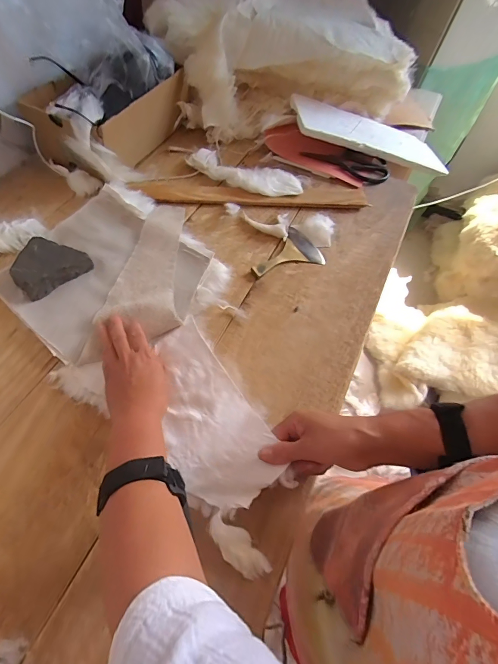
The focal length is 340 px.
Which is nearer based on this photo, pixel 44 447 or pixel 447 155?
pixel 44 447

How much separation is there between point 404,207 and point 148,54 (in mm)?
595

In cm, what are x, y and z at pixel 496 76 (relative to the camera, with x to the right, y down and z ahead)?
(101.1, -106.0, 138.5)

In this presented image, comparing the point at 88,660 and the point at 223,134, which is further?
the point at 223,134

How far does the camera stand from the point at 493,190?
1.65 m

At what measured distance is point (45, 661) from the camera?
34.7cm

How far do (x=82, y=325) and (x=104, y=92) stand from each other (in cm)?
47.4

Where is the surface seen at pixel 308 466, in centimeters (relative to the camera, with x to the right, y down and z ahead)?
(6.2, 14.3, 39.8)

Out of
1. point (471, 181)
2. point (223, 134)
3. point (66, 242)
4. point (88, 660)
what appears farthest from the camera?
point (471, 181)

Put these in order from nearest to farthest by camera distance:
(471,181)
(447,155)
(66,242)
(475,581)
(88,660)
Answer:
(475,581) → (88,660) → (66,242) → (447,155) → (471,181)

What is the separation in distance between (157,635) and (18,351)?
406 millimetres

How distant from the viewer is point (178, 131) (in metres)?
0.75

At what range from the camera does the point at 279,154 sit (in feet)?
2.41

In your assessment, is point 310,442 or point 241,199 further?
point 241,199

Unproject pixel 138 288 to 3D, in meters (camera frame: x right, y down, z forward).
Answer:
(-0.177, -0.072, 0.524)

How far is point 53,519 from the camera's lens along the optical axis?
396mm

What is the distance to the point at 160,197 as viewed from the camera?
2.097 ft

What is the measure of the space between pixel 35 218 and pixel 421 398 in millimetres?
1428

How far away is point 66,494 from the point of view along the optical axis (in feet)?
1.34

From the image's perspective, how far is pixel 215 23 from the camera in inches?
25.28

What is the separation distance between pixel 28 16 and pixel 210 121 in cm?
37.0

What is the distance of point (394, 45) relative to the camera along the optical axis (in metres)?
0.79

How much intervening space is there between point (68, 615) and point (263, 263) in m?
0.51
